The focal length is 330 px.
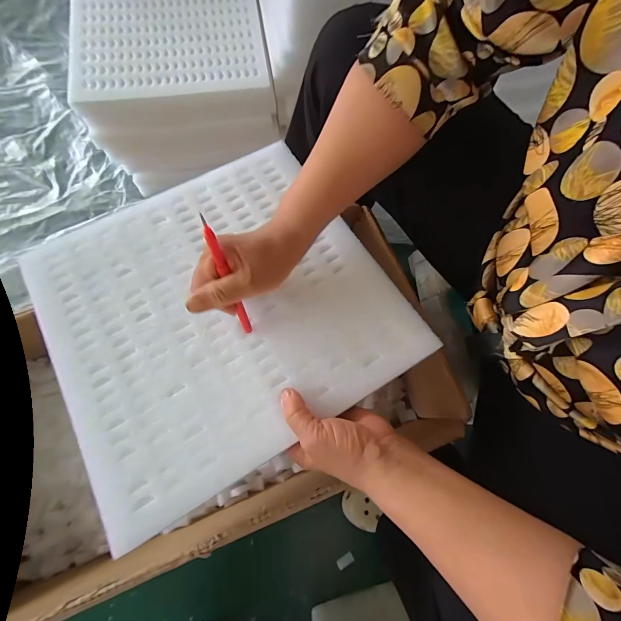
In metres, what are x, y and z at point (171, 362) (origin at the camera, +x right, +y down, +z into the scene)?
(-0.141, 0.053, 0.335)

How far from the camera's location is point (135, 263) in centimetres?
37.4

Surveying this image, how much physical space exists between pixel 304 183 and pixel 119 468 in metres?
0.302

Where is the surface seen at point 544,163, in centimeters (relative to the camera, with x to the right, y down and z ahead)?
(15.6, -9.8, 22.1)

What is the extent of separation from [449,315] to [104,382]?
51.6cm

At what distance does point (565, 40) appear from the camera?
8.28 inches

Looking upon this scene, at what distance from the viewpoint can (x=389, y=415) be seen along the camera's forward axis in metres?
0.499

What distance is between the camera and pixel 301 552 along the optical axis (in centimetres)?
64.3

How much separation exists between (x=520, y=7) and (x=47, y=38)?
1271mm

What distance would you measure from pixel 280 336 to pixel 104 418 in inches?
7.19

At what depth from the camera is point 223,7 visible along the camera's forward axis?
633 mm

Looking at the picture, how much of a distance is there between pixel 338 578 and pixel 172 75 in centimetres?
95.3

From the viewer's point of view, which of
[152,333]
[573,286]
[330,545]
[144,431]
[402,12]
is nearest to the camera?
[573,286]

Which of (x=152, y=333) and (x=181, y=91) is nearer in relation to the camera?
(x=152, y=333)

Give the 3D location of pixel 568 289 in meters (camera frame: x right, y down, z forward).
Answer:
(0.163, -0.013, 0.208)

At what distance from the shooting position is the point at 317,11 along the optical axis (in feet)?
1.579

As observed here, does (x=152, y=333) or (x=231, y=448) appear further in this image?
(x=152, y=333)

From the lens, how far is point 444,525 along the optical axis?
250mm

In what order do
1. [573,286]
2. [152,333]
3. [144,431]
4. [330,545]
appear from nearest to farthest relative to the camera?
1. [573,286]
2. [144,431]
3. [152,333]
4. [330,545]

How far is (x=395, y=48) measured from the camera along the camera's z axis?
25.4 cm

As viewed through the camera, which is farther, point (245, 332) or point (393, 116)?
point (245, 332)

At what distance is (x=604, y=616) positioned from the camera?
193 millimetres

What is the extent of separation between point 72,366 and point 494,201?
52.7cm
